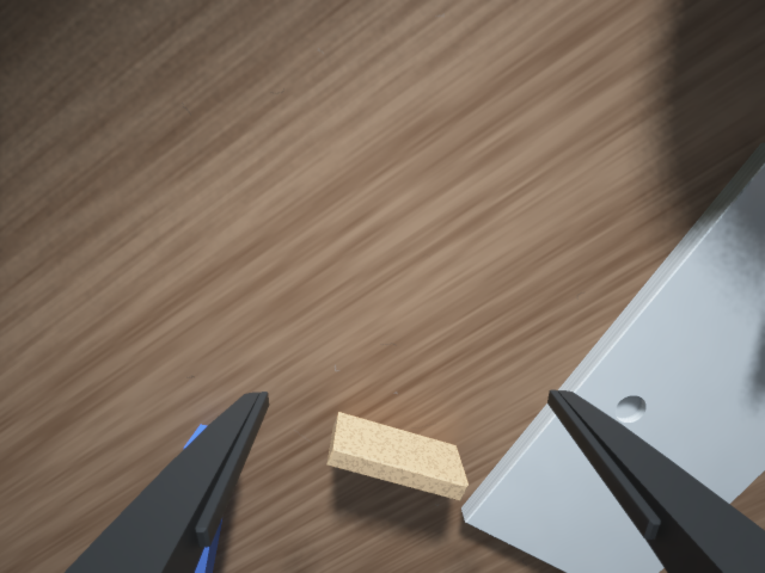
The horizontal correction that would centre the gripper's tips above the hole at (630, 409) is 0.117 metres.
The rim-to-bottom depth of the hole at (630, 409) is 0.004 metres.
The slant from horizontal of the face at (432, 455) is 90 degrees.
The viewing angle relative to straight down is 15 degrees.
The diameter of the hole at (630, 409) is 0.014 metres.
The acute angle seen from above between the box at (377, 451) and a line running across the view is 19 degrees.
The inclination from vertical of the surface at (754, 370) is 90 degrees.
